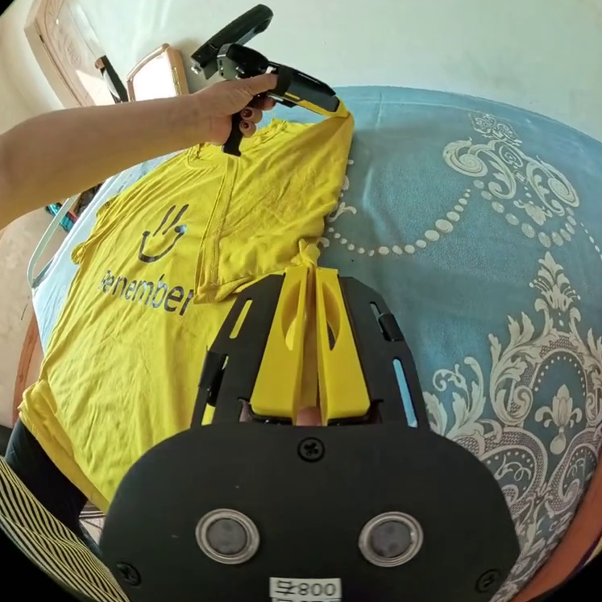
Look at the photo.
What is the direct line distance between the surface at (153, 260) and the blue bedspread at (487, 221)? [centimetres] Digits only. 55.5
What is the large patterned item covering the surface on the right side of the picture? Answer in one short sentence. It is a blue bedspread with a pale ornamental pattern.
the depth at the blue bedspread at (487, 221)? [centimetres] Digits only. 22.3
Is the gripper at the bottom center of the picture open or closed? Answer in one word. Closed
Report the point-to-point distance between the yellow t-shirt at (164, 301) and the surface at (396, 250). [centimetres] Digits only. 33.9
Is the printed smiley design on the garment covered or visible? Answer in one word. Visible
